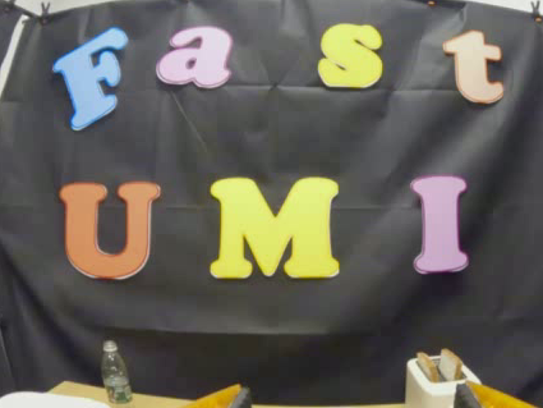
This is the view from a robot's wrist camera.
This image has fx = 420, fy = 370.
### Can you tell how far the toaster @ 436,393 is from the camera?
About 66.5 cm.

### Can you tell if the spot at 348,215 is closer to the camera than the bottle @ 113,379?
No.

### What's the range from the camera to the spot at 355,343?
About 106.2 cm.

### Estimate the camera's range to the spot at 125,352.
About 109.1 cm.

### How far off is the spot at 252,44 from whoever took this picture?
About 122.8 cm.

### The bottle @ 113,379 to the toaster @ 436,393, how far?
About 70.7 cm.

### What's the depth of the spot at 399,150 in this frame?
About 115.6 cm.

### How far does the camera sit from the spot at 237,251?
About 114.2 cm.

